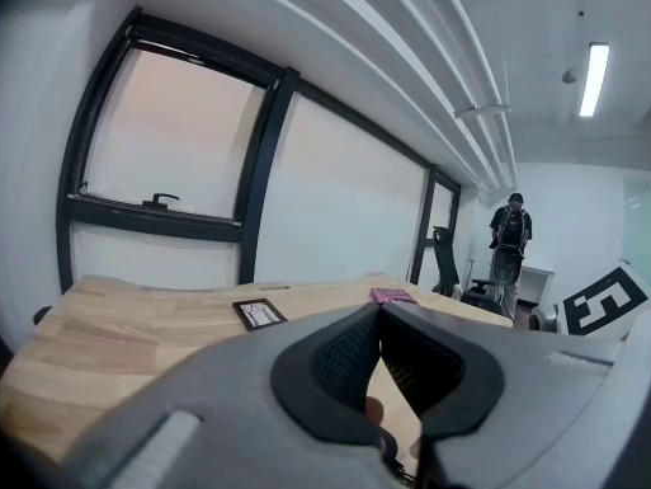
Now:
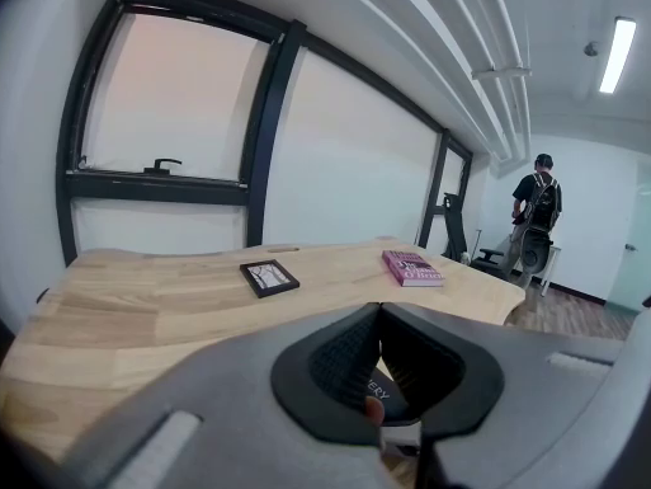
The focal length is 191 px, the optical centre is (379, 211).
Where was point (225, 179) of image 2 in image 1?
[220, 217]
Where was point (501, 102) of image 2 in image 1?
[484, 137]
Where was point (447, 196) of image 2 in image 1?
[436, 229]
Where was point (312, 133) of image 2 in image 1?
[304, 174]
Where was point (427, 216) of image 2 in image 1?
[417, 250]
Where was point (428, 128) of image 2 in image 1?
[416, 165]
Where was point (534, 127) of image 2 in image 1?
[519, 157]
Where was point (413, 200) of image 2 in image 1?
[403, 234]
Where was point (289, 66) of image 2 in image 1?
[284, 110]
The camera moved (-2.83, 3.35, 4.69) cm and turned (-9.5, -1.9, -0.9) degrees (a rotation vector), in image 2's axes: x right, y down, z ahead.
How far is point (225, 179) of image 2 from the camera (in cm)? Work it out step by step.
Match in image 1: (220, 217)
Lens distortion: too large to triangulate
Depth by eye ≈ 75.9 cm
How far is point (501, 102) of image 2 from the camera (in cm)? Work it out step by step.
Match in image 1: (484, 137)
Lens distortion: too large to triangulate
Depth by eye ≈ 144.0 cm
